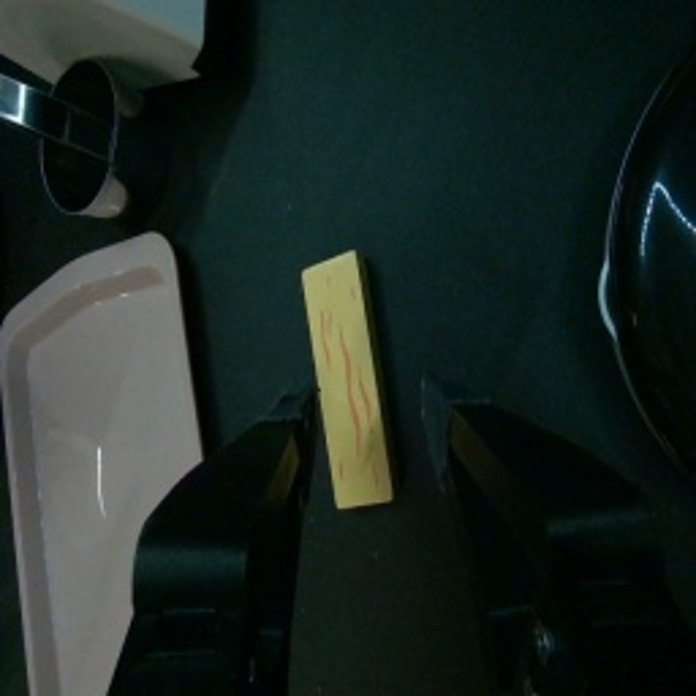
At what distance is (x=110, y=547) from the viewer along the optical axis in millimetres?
233

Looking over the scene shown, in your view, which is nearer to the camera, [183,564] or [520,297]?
[183,564]

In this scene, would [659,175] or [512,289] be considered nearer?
[659,175]

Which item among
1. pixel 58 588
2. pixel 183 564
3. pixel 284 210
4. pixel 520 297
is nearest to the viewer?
pixel 183 564

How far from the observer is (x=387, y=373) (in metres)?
0.173

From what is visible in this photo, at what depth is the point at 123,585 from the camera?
22.8 cm

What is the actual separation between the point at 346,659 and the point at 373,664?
0.040 ft

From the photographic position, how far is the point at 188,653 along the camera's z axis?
6.7 centimetres

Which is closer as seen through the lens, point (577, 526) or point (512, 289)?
point (577, 526)

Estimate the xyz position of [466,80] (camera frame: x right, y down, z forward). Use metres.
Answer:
(0.044, -0.076, 0.162)

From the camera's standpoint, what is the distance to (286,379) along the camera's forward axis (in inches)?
7.54

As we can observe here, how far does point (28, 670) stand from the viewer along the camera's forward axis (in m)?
0.246

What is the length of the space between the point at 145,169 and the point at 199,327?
0.215 feet

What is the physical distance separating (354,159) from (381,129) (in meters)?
0.014

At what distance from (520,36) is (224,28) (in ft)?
0.454

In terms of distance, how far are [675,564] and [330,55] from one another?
191 millimetres

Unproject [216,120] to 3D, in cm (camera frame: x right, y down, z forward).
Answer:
(-6.6, -8.3, 21.0)

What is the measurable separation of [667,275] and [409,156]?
0.094 meters

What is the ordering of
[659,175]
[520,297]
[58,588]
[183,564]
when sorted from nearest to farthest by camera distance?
1. [183,564]
2. [659,175]
3. [520,297]
4. [58,588]

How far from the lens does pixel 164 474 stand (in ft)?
0.712

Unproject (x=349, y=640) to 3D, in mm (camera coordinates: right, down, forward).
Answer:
(0, 92, 178)

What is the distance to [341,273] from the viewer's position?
0.174 m

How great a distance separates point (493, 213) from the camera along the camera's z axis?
0.157 metres
